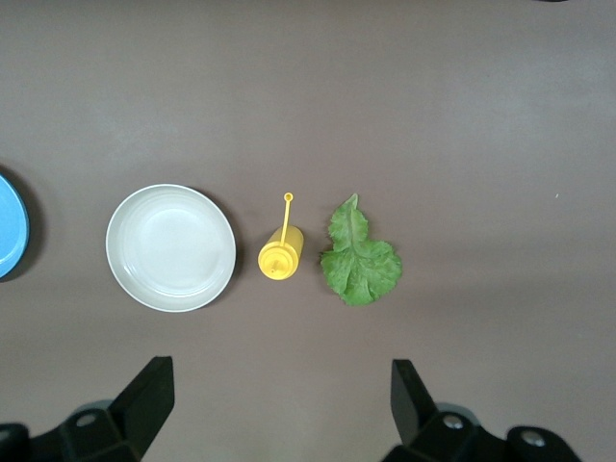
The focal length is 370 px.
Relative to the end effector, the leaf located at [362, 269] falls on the right.
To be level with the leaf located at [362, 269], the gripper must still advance 41 centimetres.
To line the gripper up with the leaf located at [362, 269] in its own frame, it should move 9 centimetres right and 4 centimetres down.
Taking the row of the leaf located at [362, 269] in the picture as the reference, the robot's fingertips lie below it.
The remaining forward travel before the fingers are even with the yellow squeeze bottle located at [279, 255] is 27 centimetres.
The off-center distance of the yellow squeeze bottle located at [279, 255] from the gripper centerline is 2 centimetres left.
